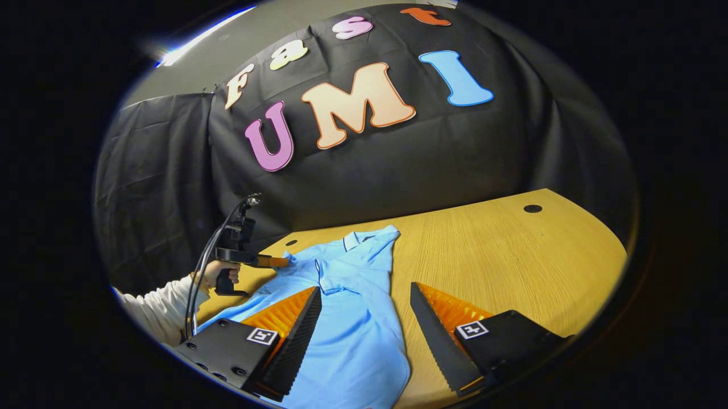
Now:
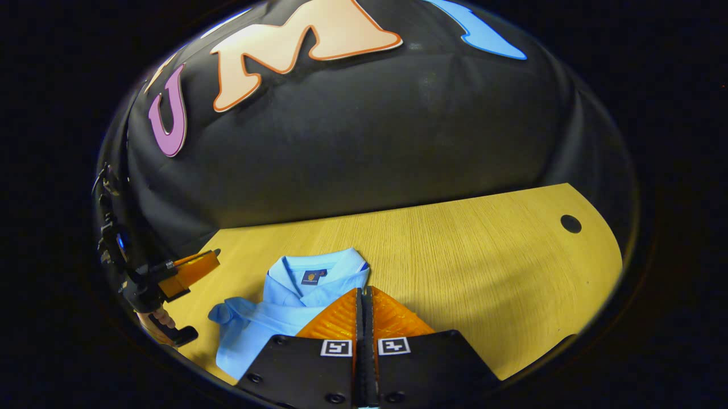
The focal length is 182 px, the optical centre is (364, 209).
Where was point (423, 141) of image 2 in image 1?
[430, 171]
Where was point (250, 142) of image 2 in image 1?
[338, 169]
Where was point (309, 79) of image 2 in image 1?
[371, 137]
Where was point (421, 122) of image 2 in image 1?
[428, 161]
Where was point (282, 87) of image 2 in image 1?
[357, 140]
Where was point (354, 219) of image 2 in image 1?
[395, 217]
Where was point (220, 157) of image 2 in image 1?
[316, 175]
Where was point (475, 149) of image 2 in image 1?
[460, 172]
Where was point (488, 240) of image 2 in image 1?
[466, 219]
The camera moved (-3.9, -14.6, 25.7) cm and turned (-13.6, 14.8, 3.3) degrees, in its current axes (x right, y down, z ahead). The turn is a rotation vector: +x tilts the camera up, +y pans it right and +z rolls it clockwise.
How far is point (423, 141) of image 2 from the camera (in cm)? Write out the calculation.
In image 1: (430, 171)
Lens distortion: too large to triangulate
Depth ≈ 27.1 cm
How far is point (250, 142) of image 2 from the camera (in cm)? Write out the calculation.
In image 1: (338, 169)
Lens distortion: too large to triangulate
Depth ≈ 27.4 cm
